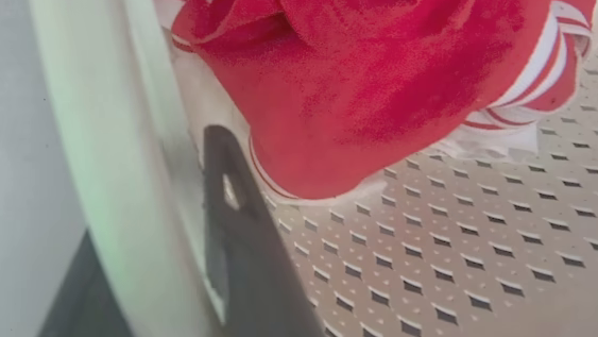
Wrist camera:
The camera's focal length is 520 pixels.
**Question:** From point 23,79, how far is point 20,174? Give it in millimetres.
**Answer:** 80 millimetres.

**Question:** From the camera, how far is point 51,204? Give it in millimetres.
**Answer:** 419 millimetres.

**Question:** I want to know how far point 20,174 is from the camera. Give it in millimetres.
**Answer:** 399 millimetres.

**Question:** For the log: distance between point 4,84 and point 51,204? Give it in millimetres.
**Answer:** 109 millimetres.

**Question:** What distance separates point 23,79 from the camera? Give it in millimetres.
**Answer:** 377 millimetres.

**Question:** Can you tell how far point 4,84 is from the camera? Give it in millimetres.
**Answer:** 372 millimetres.

